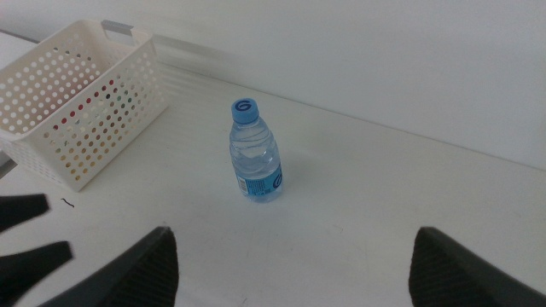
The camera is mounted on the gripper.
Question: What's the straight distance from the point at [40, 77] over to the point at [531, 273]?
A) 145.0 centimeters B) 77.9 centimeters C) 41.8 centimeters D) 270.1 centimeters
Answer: B

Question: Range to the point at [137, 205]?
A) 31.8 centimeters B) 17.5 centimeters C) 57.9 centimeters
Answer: C

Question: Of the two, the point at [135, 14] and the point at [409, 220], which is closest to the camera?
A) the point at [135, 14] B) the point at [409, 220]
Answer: B

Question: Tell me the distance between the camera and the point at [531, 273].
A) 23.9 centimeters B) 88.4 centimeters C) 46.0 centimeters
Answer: C

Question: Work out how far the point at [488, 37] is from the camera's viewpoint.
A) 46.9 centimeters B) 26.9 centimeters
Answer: A

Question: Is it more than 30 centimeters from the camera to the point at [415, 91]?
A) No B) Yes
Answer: B

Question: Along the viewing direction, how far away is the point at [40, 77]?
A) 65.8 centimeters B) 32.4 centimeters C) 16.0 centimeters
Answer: A

